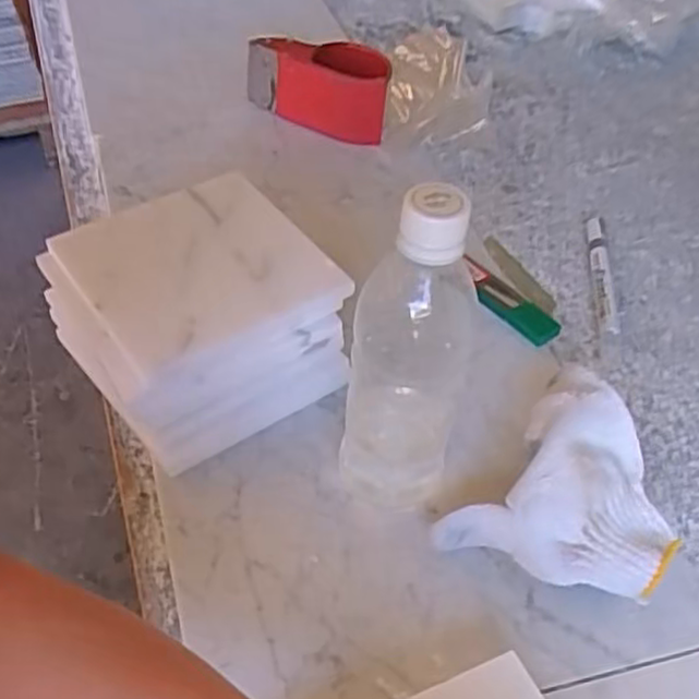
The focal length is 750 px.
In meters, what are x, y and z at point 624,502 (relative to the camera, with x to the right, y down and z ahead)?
(0.158, 0.091, 0.435)

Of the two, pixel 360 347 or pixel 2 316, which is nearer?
pixel 360 347

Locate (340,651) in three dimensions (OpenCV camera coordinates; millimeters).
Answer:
(-5, 172, 405)

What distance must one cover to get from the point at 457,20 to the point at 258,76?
11.96 inches

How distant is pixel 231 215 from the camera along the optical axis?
22.07 inches

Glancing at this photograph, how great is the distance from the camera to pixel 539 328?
592 mm

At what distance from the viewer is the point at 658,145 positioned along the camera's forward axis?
0.812 meters

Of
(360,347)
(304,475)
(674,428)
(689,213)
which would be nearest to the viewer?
(360,347)

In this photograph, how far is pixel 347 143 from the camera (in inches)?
30.50

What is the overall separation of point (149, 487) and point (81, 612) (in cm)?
24.0

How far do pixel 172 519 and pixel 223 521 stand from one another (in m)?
0.032

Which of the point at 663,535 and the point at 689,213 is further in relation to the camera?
the point at 689,213

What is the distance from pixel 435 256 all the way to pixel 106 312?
0.232 meters

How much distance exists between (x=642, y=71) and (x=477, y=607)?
0.706 metres

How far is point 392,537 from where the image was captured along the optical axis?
0.461m

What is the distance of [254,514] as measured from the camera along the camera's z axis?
466 millimetres

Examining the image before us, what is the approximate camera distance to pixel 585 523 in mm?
420

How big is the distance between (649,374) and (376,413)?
24.3cm

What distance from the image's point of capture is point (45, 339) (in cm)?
167.8

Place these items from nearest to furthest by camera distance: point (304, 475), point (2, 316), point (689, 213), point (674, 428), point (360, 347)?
point (360, 347) < point (304, 475) < point (674, 428) < point (689, 213) < point (2, 316)

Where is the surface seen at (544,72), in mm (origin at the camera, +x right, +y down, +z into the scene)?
(211, -294, 902)

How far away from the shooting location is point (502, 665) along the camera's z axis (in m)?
0.370
